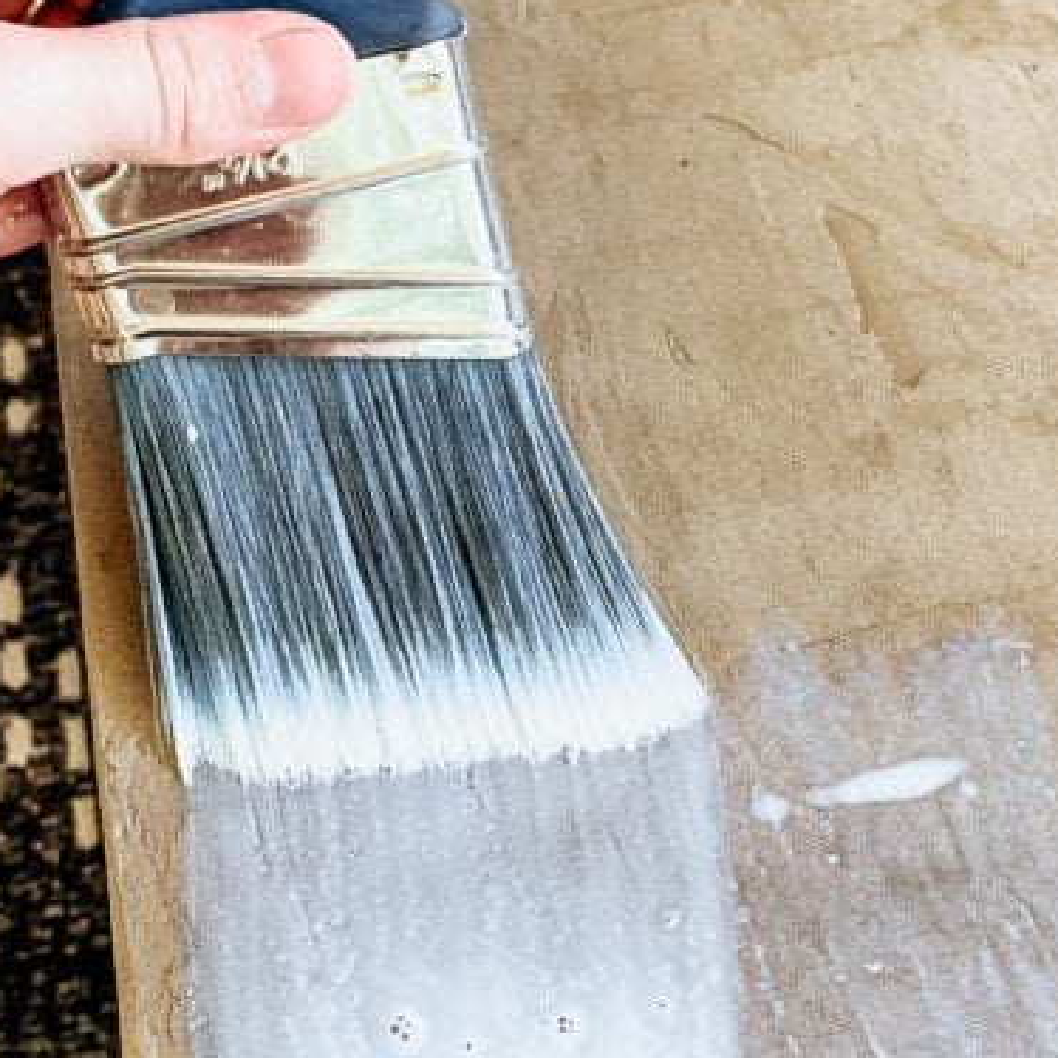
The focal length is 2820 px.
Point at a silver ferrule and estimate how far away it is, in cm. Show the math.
Location: (304, 239)
Edges: (66, 272), (496, 210)
Apparent size = sqrt((496 - 66)^2 + (272 - 210)^2) = 434 px
Real size: about 6.2 cm
Distance from the camera = focal length * real size / apparent size = 2820 * 6.2 / 434 = 40.3 cm
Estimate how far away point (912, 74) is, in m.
0.47
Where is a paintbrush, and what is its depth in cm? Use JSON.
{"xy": [323, 338], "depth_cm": 40.5}
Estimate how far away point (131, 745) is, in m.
0.40
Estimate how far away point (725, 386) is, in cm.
43.0
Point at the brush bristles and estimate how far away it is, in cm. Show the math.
Location: (383, 567)
Edges: (128, 471), (700, 691)
Apparent size = sqrt((700 - 128)^2 + (691 - 471)^2) = 613 px
Real size: about 8.8 cm
Distance from the camera = focal length * real size / apparent size = 2820 * 8.8 / 613 = 40.5 cm
